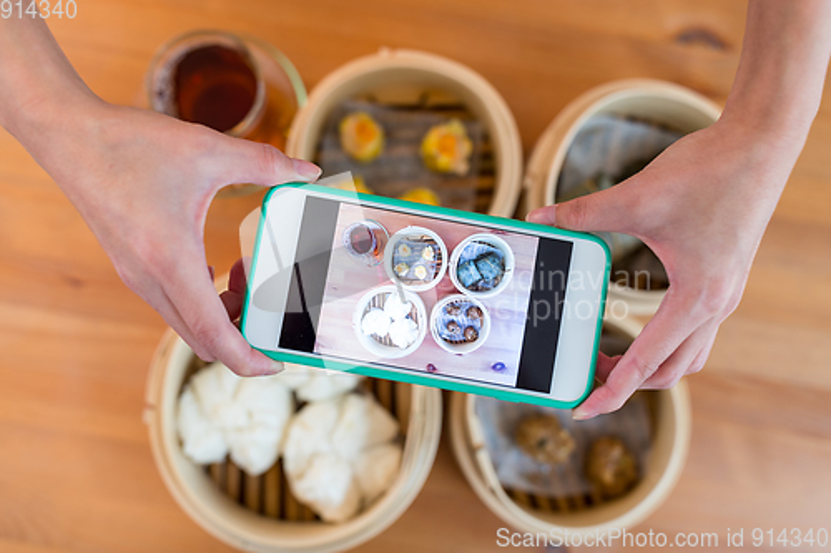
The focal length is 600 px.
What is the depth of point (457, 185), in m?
0.379
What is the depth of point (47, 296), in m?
0.388
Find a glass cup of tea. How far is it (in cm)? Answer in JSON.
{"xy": [208, 82], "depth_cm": 36.1}
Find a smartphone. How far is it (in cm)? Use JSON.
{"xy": [427, 296], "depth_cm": 27.6}
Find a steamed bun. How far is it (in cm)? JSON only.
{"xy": [341, 454], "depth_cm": 35.0}
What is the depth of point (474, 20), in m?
0.397
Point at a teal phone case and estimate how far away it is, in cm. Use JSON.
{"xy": [426, 376], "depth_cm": 26.9}
